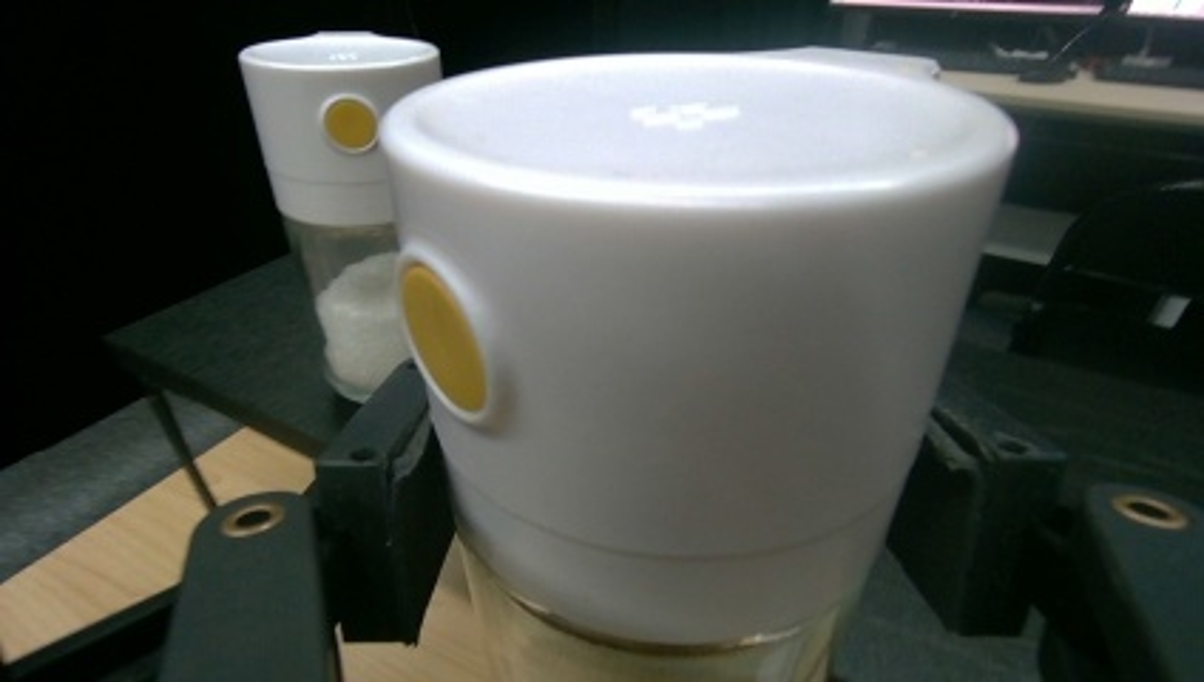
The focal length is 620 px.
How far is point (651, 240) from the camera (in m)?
0.043
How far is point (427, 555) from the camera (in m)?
0.076
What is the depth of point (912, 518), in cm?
7.9
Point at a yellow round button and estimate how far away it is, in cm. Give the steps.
Pixel: (347, 117)
Edges: (350, 98), (350, 149)
Span in the image = 149 - 98 = 51 px
Real span ~ 1.4 cm
Distance = focal length * real span / span in the image = 620 * 1.4 / 51 = 17.0 cm
